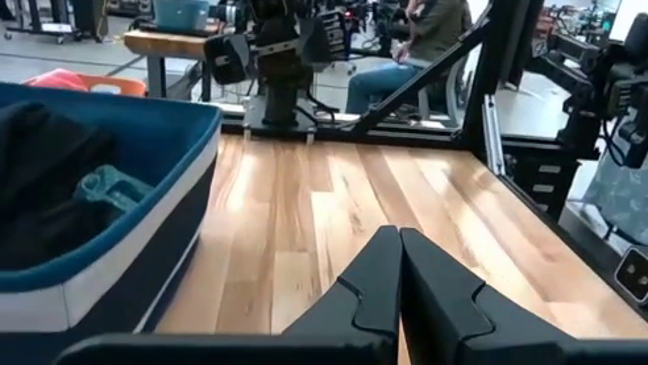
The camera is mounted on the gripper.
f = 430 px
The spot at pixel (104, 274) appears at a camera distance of 22.0 centimetres.
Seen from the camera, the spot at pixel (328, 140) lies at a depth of 78.1 centimetres.
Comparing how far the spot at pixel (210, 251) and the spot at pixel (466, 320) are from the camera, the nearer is the spot at pixel (466, 320).
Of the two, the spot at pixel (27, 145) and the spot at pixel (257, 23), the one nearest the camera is the spot at pixel (27, 145).
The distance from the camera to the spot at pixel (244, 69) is 56.7 centimetres.
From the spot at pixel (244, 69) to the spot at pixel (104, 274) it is 39.7 centimetres.
